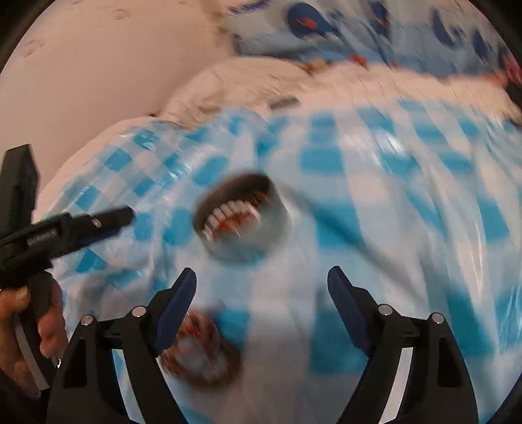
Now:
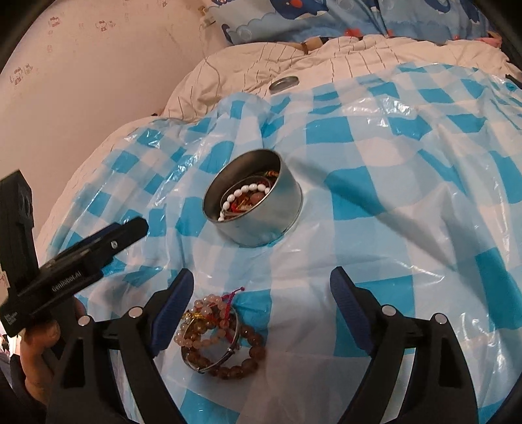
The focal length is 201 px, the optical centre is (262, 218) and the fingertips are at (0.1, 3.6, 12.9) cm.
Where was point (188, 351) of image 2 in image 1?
[166, 358]
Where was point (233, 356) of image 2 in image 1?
[210, 367]
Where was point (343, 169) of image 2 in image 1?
[331, 202]
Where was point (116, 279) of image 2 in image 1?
[97, 277]
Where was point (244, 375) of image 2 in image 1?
[219, 386]
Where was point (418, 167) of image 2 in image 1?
[402, 207]
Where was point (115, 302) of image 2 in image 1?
[94, 301]
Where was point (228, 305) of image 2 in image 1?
[208, 318]
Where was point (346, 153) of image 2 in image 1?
[337, 186]
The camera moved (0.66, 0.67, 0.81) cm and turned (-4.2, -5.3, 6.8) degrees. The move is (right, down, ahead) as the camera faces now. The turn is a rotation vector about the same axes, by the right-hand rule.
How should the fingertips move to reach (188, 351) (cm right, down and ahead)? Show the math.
Same point in image 1: (166, 358)
Lens distortion: too large to triangulate
Depth: about 14.0 cm
Right of the camera: about -6.5 cm
Down from the camera: about 11.7 cm
Offset = (right, down, depth) - fingertips = (-6.5, 11.7, 14.0) - (0.1, 3.6, 12.9) = (-6.6, 8.1, 1.1) cm
Would the fingertips close on that exact spot? no
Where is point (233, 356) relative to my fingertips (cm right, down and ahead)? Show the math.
Same point in image 1: (210, 367)
Lens distortion: too large to triangulate
Depth: about 13.0 cm
Right of the camera: about -2.2 cm
Down from the camera: about 10.9 cm
Offset = (right, down, depth) - fingertips = (-2.2, 10.9, 13.0) - (0.1, 3.6, 12.9) = (-2.3, 7.3, 0.1) cm
Would the fingertips close on that exact spot? no
